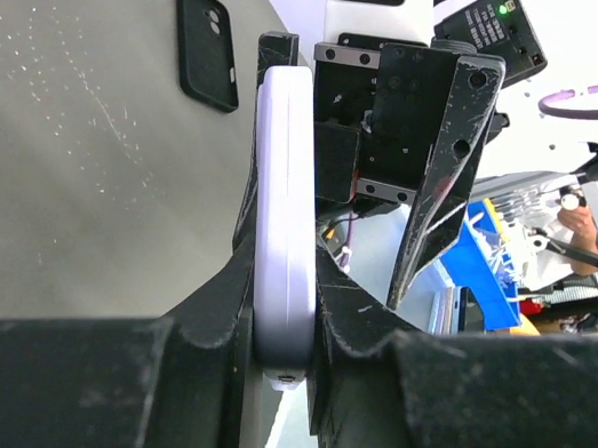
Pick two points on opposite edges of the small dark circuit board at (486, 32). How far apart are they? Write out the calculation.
Actual size ≈ 5.8 cm
Opposite edges: (470, 4), (515, 83)
Apparent size = √((515 - 470)² + (83 - 4)²) = 91 px
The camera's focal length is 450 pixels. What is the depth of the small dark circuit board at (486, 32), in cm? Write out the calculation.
Depth = focal length · actual size / apparent size = 450 · 5.8 / 91 = 28.7 cm
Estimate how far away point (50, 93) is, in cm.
32.7
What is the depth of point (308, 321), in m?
0.08
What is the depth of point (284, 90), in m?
0.10
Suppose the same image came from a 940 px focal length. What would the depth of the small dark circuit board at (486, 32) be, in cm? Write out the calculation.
Depth = focal length · actual size / apparent size = 940 · 5.8 / 91 = 59.9 cm
